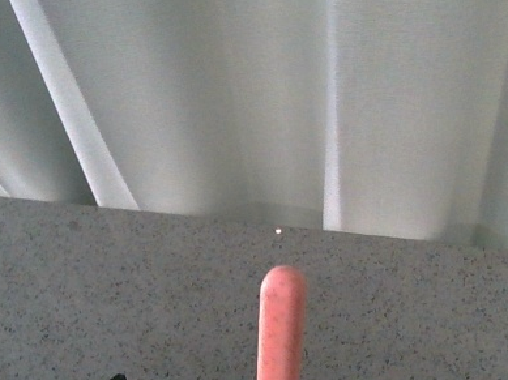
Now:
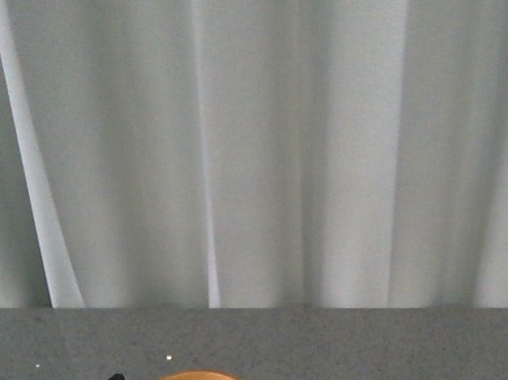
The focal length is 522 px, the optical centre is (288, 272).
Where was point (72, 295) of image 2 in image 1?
[122, 197]
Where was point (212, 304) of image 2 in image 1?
[327, 224]
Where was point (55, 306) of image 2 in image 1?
[101, 205]
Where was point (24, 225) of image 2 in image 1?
[40, 79]
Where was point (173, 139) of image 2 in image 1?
out of view
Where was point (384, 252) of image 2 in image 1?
out of view
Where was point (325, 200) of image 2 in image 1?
out of view
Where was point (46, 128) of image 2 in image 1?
out of view
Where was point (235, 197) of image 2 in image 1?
[386, 41]
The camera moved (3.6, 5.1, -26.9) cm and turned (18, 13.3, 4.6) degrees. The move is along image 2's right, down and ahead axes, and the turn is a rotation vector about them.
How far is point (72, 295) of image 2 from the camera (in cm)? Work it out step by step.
In image 1: (122, 197)
Lens distortion: small
Corrected for the turn = (122, 197) rotated by (-18, -13.3, -4.6) degrees = (-27, 385)
Parallax in x = -27 - 72 = -99 px
Pixels from centre = -27 - 288 = -315 px
Depth = (focal length * move right - pixels from centre * move ahead) / parallax = (522 * 3.6 - (-315) * (-26.9)) / (-99) = (1879.2 - 8473.5) / (-99) = -6594.3 / (-99) = 66.6 cm
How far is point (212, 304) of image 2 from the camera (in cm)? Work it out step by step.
In image 1: (327, 224)
Lens distortion: small
Corrected for the turn = (327, 224) rotated by (-18, -13.3, -4.6) degrees = (206, 393)
Parallax in y = 393 - 304 = 89 px
Pixels from centre = 393 - 272 = 121 px
Depth = (focal length * move down - pixels from centre * move ahead) / parallax = (522 * 5.1 - 121 * (-26.9)) / 89 = (2662.2 - (-3254.9)) / 89 = 5917.1 / 89 = 66.5 cm
